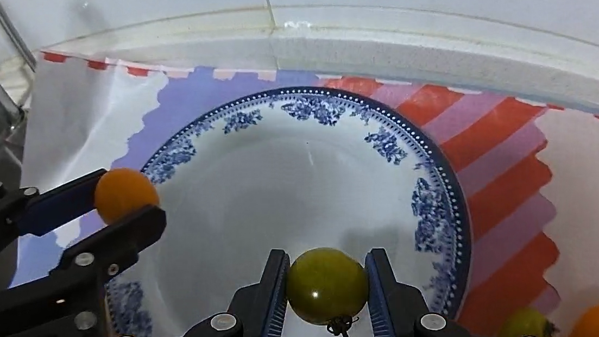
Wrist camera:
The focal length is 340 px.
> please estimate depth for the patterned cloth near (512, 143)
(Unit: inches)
7.8 inches.
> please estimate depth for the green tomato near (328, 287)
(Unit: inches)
4.0 inches.
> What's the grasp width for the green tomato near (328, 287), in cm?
2.8 centimeters.
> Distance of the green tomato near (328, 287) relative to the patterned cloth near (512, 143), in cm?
16.7 centimeters.
